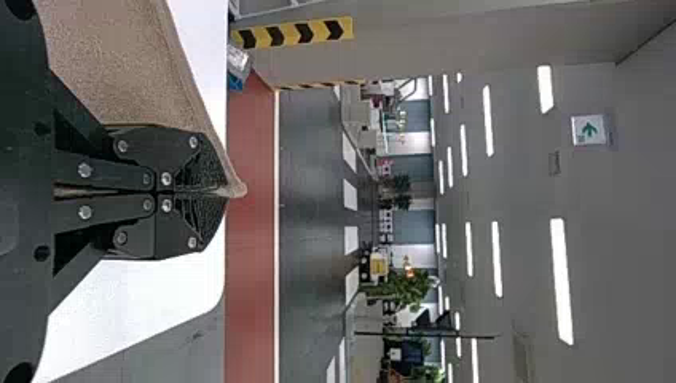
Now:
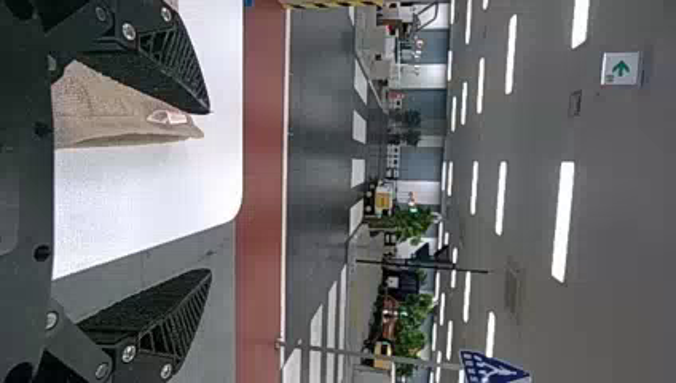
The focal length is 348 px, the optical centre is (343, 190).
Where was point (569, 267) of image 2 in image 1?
[576, 327]
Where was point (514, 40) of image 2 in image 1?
[489, 108]
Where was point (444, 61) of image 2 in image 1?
[427, 128]
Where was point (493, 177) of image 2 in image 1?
[486, 238]
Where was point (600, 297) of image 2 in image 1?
[614, 361]
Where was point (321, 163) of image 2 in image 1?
[313, 233]
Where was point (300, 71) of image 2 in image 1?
[289, 145]
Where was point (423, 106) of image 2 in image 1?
[411, 170]
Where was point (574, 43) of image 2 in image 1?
[544, 109]
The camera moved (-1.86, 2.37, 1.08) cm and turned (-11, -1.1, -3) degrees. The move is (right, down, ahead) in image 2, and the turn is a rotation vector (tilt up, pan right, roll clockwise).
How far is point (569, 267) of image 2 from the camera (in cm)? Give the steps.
Same point in image 1: (576, 327)
Lens distortion: small
With the camera's turn undone = (576, 327) rotated by (11, 1.1, 3) degrees = (567, 267)
Shift in x = 567 - 569 = -2 px, too small to triangulate
Depth by eye ≈ 341.9 cm
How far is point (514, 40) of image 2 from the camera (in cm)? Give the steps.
Same point in image 1: (489, 108)
Lens distortion: small
With the camera's turn undone = (489, 108) rotated by (11, 1.1, 3) degrees = (513, 41)
Shift in x = 513 - 514 = -1 px, too small to triangulate
Depth by eye ≈ 574.1 cm
